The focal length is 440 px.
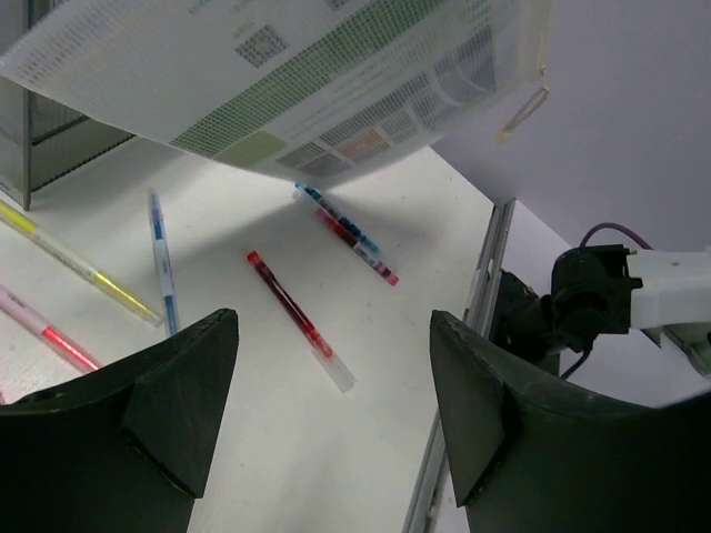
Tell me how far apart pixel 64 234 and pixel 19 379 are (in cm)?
10.5

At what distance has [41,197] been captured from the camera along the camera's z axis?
31.1cm

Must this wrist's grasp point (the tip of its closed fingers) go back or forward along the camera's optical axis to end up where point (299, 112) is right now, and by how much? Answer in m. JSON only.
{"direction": "forward", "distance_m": 0.117}

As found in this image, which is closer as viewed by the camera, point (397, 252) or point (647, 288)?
point (647, 288)

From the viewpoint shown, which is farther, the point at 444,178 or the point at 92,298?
the point at 444,178

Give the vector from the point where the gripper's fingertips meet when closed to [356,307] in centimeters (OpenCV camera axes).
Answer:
(1.4, 1.8, 26.9)

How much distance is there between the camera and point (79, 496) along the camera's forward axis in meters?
0.067

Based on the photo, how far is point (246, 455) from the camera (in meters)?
0.298

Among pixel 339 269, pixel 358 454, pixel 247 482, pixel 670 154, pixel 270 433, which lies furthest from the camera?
pixel 670 154

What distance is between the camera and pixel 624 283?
1.299 feet

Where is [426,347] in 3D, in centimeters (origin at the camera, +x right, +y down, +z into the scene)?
(8.0, 7.7, 44.2)

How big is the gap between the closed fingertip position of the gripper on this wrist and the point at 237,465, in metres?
0.195

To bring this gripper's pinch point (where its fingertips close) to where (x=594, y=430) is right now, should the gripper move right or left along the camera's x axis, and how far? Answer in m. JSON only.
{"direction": "right", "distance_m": 0.034}

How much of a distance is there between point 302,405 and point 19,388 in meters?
0.183

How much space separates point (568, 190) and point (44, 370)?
699 mm

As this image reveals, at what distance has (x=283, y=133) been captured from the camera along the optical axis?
0.931 feet

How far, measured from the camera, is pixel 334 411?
351 millimetres

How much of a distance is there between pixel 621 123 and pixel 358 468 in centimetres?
56.9

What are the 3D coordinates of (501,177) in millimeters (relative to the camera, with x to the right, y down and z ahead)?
(250, -151, 703)

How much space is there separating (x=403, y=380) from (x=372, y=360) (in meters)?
0.037

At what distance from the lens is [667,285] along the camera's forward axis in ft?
1.261

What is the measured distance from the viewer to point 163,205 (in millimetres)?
361

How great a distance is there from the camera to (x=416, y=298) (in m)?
0.471

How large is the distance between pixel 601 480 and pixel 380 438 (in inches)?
12.93

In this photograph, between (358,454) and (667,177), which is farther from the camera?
(667,177)

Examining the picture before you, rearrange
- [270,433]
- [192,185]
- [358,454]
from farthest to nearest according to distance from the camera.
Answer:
1. [192,185]
2. [358,454]
3. [270,433]

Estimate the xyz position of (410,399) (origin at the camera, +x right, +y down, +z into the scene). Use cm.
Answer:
(5.8, 11.7, 39.8)
